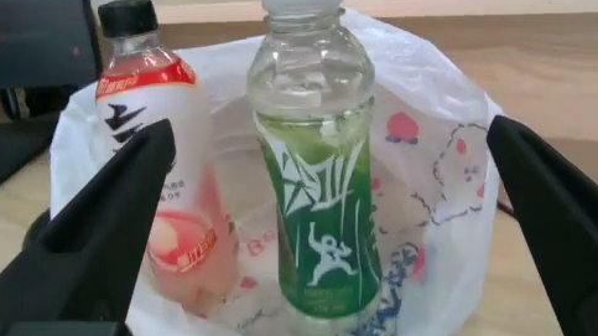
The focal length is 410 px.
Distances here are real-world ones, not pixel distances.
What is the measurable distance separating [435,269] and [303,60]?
0.460 ft

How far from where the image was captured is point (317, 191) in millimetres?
222

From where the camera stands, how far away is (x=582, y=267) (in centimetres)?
8.3

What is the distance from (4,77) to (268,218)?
1.295 ft

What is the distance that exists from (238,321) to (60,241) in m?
0.238

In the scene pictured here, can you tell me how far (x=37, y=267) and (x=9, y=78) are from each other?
55.0 centimetres

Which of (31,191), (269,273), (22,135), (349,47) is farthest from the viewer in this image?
(22,135)

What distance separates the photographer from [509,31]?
416 millimetres

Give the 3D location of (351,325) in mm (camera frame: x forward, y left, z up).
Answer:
(277, -35, -104)

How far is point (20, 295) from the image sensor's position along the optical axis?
0.227 feet

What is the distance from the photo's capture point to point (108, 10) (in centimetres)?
22.5

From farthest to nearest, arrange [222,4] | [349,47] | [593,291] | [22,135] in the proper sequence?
[22,135] > [222,4] > [349,47] > [593,291]

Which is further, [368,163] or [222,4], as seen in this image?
[222,4]

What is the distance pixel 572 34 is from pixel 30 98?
790mm

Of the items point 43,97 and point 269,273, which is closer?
point 269,273

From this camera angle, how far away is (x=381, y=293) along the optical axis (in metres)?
0.289

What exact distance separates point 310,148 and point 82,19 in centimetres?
41.0

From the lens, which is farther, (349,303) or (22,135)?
(22,135)

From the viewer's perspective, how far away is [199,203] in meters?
0.277

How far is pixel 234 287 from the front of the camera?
326mm

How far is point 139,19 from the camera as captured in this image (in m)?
0.229

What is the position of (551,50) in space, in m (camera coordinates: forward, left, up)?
(0.413, -0.263, 0.122)

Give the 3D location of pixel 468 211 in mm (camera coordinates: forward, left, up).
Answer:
(230, -96, -24)
